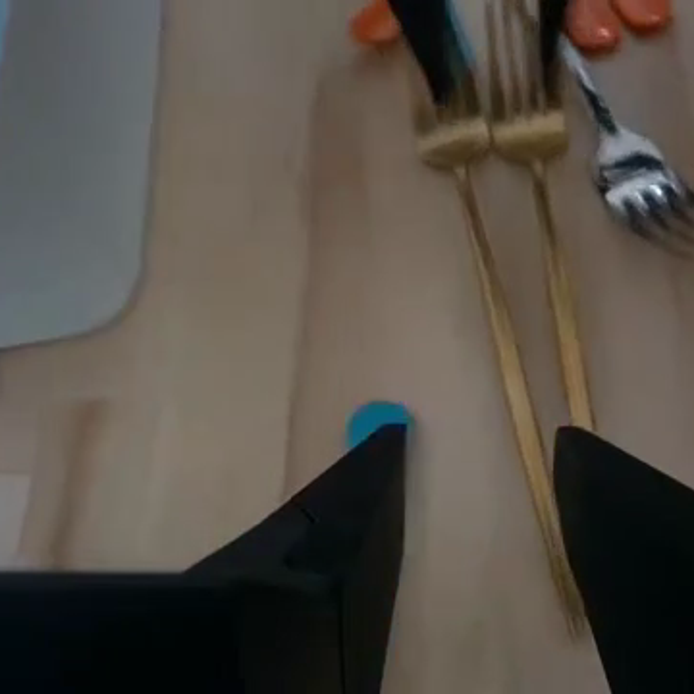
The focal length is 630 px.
Question: If each object's y is its pixel distance from the top edge of the image, which is farther from zero, the gold fork seen at (x=527, y=99) or the thin gold handle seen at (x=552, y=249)?
Answer: The thin gold handle

Question: Suppose the thin gold handle gets flicked horizontally so it crosses the whole picture before leaving. Does it go right or left?
Answer: Left

Question: Viewing this image upside down (turned, not mirrored), which side of the gold fork seen at (x=527, y=99) is the silver fork seen at (x=650, y=195) on, right or left?
Answer: Left

Question: Someone who gets it wrong says the silver fork seen at (x=650, y=195) is on which side of the gripper in the camera view, left or right?
Answer: Left

Question: Is it true that the gold fork seen at (x=527, y=99) is anywhere but the left half of the image?
Answer: Yes

